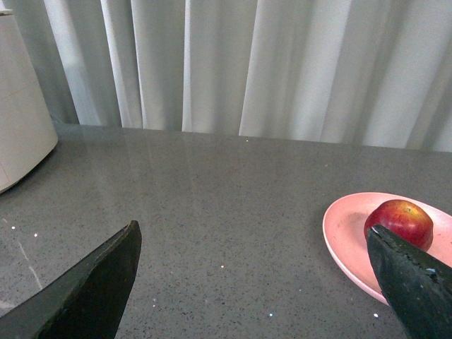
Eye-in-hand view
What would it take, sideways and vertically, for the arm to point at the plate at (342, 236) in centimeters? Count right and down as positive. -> [17.1, 22.8]
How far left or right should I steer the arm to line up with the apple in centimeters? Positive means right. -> 22.0
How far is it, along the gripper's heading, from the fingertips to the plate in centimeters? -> 24.5
